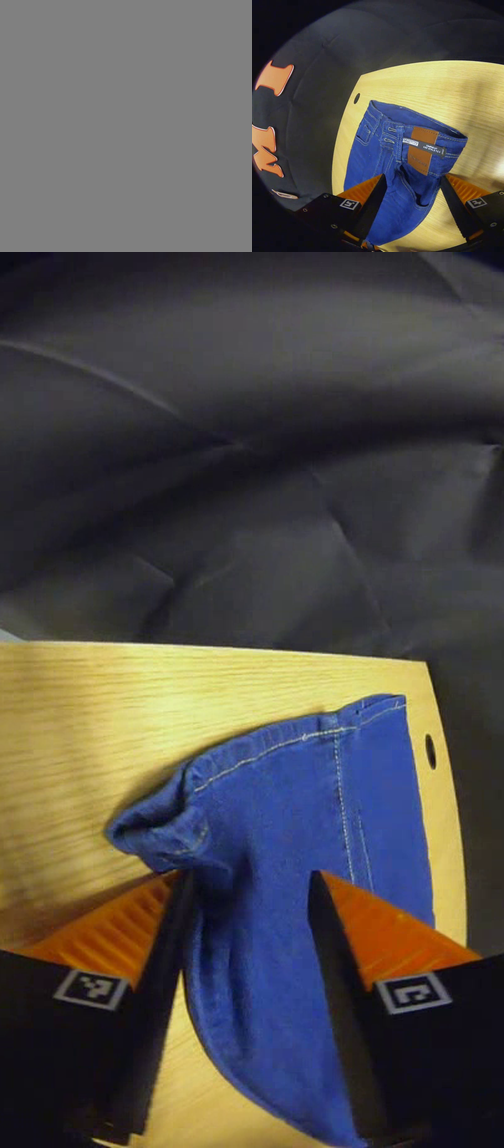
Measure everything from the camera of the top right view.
The camera depth at the surface at 328,79 is 0.464 metres.
Between the jeans seen at 396,164 and the wooden table seen at 501,105, the one more in the foreground is the wooden table.
Of the surface at 371,83 and the waist seen at 414,130, the more remote from the camera is the surface at 371,83.
The Euclidean distance from the waist seen at 414,130 to the wooden table seen at 501,105 measures 0.129 metres.
Between the surface at 422,48 and the surface at 414,202, the lens is nearest to the surface at 414,202.
